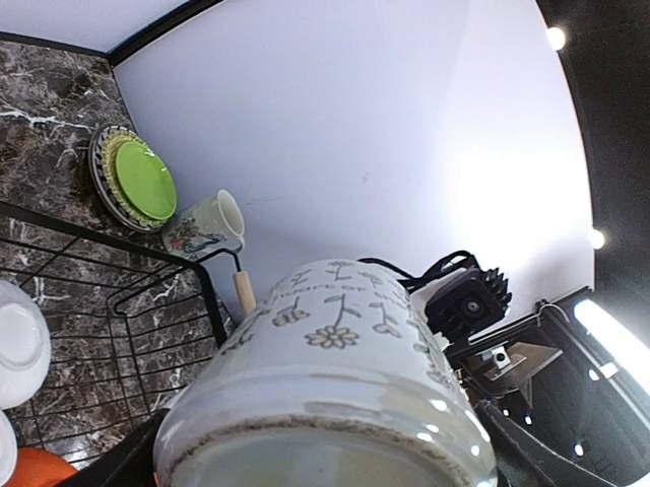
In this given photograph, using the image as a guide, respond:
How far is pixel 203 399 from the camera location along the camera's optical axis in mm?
65

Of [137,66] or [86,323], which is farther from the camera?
[137,66]

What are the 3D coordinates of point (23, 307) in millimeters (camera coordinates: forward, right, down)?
(209, -236, 51)

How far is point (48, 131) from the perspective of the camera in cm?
38.3

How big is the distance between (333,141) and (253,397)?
68.4cm

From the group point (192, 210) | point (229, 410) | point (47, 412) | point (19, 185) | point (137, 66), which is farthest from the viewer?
point (137, 66)

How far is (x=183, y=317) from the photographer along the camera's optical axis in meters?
0.58

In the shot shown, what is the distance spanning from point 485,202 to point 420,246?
183 millimetres

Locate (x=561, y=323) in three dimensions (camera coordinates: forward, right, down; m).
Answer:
(0.685, 0.592, 0.189)

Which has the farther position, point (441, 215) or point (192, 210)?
point (441, 215)

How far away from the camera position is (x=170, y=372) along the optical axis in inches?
19.17

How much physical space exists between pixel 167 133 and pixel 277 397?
0.77m

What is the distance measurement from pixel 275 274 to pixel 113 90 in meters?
0.55

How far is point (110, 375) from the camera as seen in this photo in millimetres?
369

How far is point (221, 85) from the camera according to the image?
0.67m

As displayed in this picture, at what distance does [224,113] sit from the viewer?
2.253ft

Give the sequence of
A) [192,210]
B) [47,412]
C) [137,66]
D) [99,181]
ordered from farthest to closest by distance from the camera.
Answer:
[137,66]
[192,210]
[99,181]
[47,412]

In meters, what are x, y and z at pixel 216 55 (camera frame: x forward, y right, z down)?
(0.646, -0.211, -0.403)

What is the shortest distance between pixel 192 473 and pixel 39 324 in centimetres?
26.2

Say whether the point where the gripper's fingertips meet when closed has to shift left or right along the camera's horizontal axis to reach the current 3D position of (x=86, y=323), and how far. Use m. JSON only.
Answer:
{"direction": "left", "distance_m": 0.291}

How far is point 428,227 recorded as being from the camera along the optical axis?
2.461 ft

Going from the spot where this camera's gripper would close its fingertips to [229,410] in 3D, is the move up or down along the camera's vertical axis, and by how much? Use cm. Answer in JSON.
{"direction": "up", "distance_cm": 2.2}

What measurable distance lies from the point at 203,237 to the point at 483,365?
0.80m

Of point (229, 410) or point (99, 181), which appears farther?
point (99, 181)

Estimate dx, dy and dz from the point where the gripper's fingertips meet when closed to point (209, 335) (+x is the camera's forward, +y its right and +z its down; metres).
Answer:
(0.555, -0.211, 0.123)

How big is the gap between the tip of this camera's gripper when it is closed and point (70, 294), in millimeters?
405

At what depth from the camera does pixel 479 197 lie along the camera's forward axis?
72.1 cm
